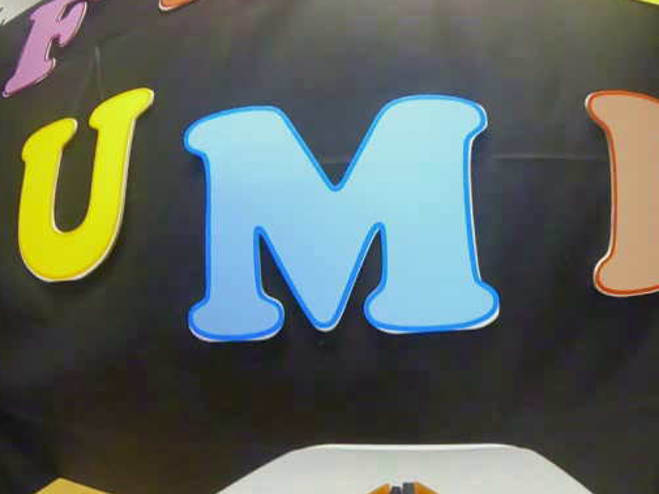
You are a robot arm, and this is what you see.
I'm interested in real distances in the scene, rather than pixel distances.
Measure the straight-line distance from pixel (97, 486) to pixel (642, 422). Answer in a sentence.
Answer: In the real scene, pixel (97, 486) and pixel (642, 422) are separated by 35.4 in, point to point.
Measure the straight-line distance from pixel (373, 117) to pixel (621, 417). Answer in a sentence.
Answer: In the real scene, pixel (373, 117) and pixel (621, 417) are separated by 20.8 in, point to point.
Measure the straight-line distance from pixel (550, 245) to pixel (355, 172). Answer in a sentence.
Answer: In the real scene, pixel (550, 245) and pixel (355, 172) are separated by 9.0 in, point to point.
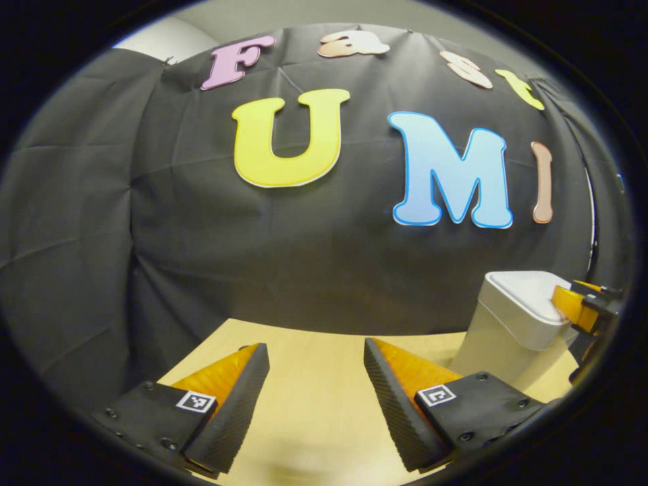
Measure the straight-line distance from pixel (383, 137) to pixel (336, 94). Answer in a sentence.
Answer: In the real scene, pixel (383, 137) and pixel (336, 94) are separated by 8.4 in, point to point.
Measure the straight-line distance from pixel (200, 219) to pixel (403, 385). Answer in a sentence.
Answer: In the real scene, pixel (200, 219) and pixel (403, 385) are separated by 26.8 in, point to point.
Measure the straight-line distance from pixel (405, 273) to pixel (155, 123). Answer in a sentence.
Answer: In the real scene, pixel (405, 273) and pixel (155, 123) are separated by 43.4 in, point to point.
